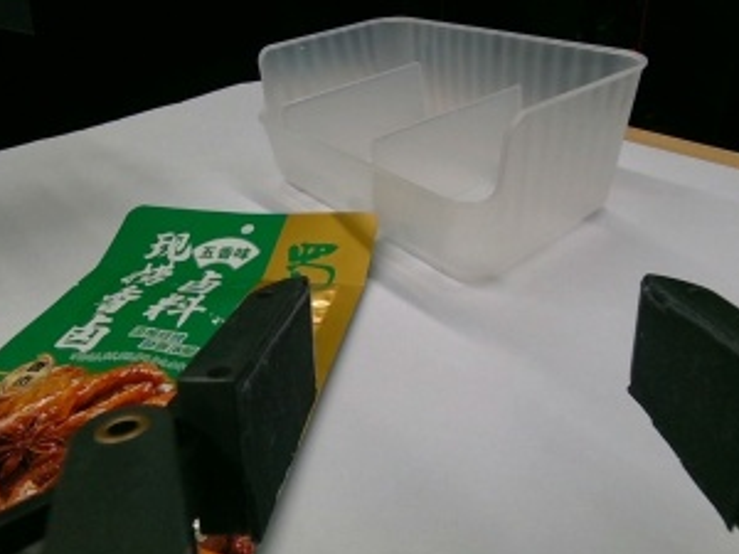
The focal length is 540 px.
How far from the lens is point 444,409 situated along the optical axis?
0.719ft

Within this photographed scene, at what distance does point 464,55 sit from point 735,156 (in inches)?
9.18

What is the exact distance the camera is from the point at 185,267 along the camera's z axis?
1.038 ft

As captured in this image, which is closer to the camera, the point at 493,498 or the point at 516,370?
the point at 493,498

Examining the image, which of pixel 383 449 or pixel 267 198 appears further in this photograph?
pixel 267 198

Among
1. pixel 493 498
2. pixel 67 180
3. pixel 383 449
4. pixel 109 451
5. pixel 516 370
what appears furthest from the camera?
pixel 67 180

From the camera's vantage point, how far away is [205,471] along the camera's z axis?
0.235ft

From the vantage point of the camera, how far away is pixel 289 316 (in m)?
0.086

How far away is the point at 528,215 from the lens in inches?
10.75

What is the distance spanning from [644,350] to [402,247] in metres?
0.230

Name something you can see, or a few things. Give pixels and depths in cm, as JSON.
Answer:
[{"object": "packet", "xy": [114, 311], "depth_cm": 28.3}, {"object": "tray", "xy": [461, 139], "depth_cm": 33.2}]

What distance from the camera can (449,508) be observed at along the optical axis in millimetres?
184

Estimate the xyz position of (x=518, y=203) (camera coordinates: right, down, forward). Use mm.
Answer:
(75, -37, 261)

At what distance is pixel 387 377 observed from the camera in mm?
238

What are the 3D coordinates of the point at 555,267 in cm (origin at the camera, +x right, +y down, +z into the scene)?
(10.3, -0.5, 28.8)

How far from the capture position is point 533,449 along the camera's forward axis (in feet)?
0.651

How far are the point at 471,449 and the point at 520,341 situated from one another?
0.065 metres

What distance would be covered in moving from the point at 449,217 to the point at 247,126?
0.313 metres
